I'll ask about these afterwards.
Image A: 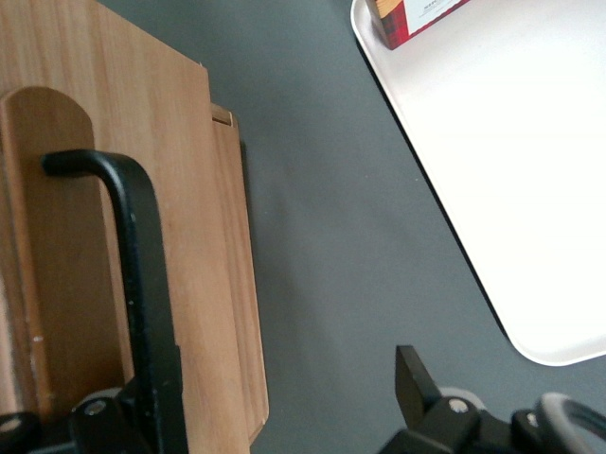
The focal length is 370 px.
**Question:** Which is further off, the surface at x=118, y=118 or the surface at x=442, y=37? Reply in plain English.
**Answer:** The surface at x=442, y=37 sits farther back.

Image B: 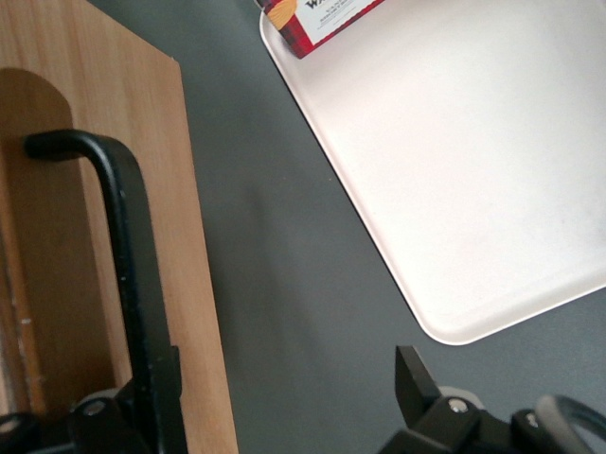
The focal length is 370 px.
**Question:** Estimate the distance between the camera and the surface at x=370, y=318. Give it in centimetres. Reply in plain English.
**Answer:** About 37.1 cm.

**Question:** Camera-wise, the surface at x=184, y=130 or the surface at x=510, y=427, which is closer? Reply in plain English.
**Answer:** The surface at x=510, y=427 is the nearer one.

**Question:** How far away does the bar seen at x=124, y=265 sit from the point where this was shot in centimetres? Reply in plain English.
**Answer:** Approximately 10.5 cm.

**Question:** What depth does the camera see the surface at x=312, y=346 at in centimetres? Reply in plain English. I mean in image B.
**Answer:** 38.8 cm, roughly.

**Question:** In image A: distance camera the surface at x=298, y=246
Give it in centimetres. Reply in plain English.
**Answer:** 38.6 cm, roughly.

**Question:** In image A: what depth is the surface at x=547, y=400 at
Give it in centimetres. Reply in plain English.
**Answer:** Approximately 9.5 cm.

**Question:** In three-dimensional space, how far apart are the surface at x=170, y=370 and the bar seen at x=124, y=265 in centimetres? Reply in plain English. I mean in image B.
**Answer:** Roughly 3.7 cm in a straight line.

